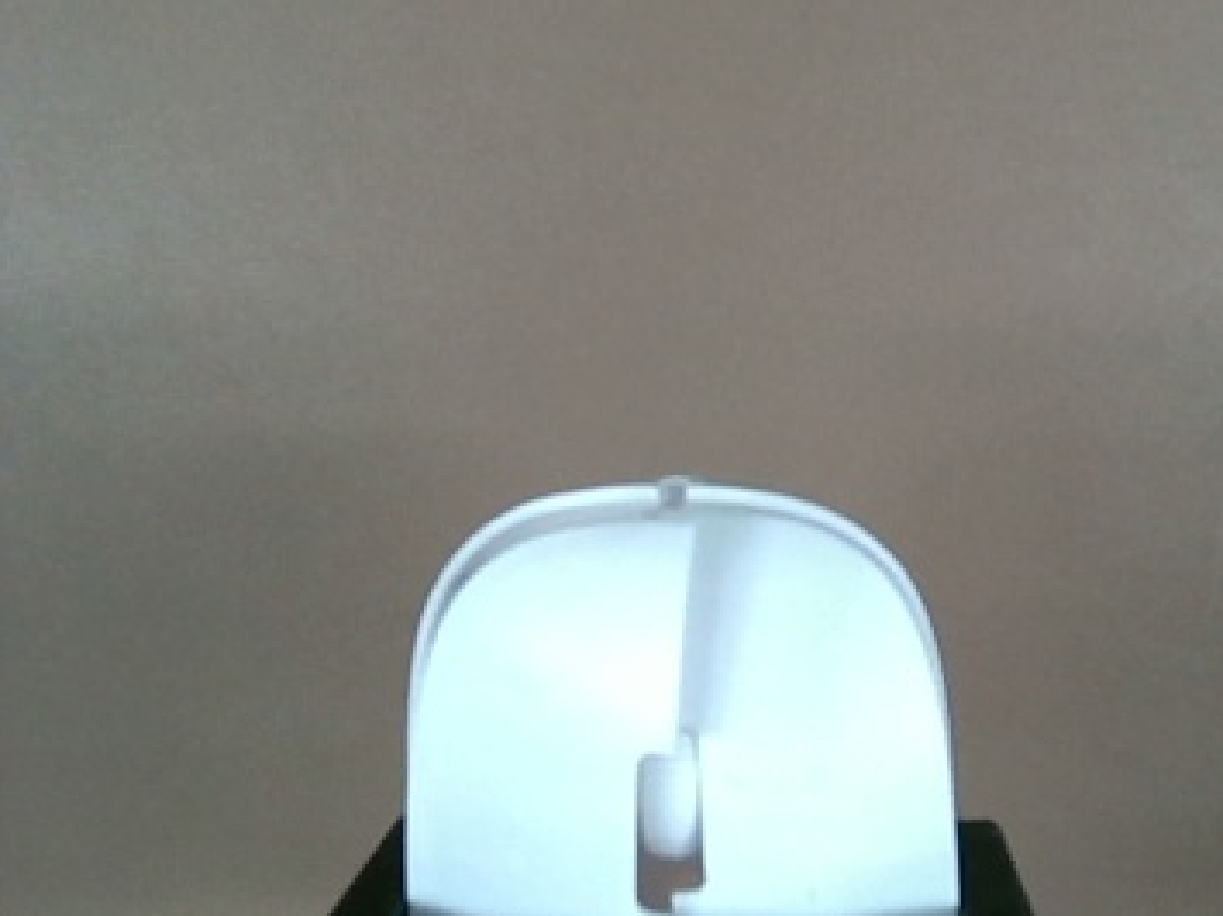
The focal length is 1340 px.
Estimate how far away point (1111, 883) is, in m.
0.344
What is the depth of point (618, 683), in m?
0.129
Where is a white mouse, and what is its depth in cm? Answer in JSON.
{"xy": [687, 859], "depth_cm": 13.1}
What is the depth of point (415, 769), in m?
0.128
